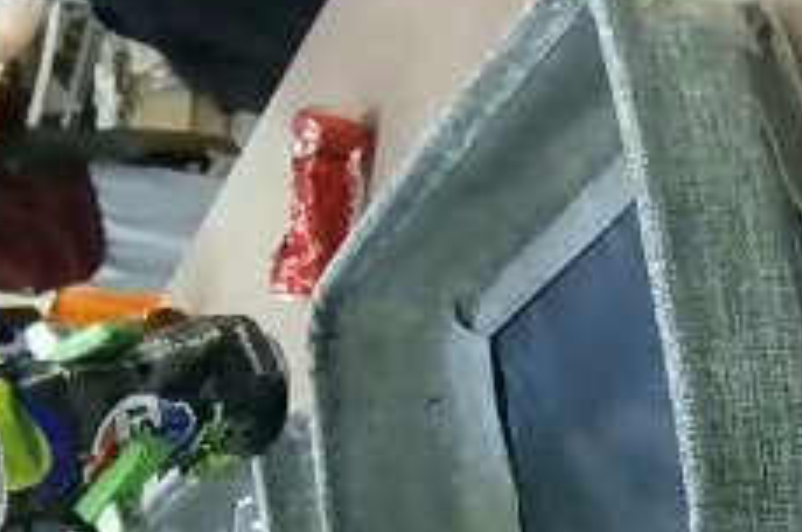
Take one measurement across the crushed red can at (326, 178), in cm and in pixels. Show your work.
True size: about 11.8 cm
Opposite edges: (308, 297), (337, 113)
Size in the image = sqrt((337 - 308)^2 + (297 - 113)^2) = 186 px
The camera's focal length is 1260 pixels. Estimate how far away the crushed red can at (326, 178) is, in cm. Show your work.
Depth = focal length * true size / size in the image = 1260 * 11.8 / 186 = 79.9 cm
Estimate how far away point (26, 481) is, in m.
0.42
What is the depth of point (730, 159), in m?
0.38
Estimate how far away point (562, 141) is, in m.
0.51
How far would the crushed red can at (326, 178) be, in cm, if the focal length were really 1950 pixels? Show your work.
Depth = focal length * true size / size in the image = 1950 * 11.8 / 186 = 123.7 cm
